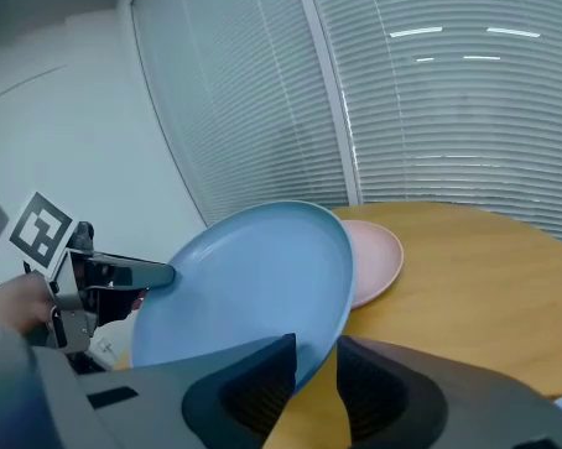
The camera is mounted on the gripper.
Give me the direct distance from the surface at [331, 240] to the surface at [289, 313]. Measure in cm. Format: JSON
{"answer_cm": 7.0}
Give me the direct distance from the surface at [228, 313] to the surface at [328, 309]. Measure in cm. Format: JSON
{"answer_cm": 9.4}
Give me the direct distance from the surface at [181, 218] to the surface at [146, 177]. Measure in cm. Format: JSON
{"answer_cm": 36.0}
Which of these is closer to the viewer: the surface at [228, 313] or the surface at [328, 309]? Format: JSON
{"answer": "surface at [328, 309]"}
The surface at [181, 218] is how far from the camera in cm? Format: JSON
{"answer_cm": 129.6}
